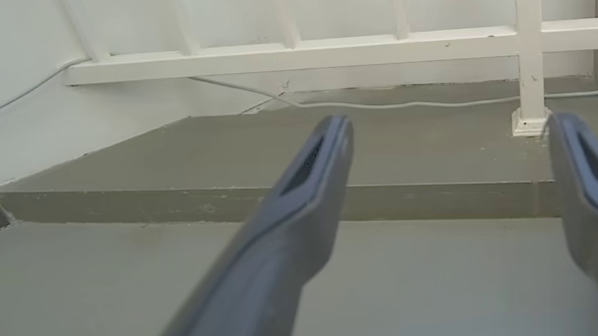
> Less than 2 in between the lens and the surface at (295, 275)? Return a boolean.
false
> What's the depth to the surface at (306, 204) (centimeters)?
The depth is 8.7 cm.
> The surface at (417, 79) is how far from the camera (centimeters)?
It's roughly 100.9 cm from the lens.
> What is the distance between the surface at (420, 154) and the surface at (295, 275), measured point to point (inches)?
The distance is about 29.1 in.
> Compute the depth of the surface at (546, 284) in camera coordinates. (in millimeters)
About 618 mm from the camera.
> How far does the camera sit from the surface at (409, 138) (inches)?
Its depth is about 33.1 in.
